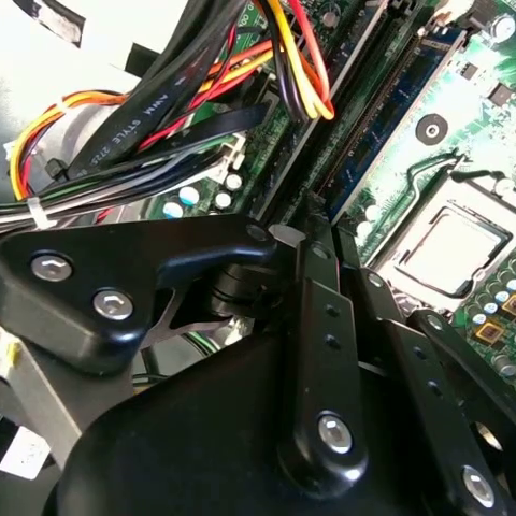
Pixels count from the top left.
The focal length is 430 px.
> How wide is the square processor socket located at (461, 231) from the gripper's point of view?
5.5 centimetres
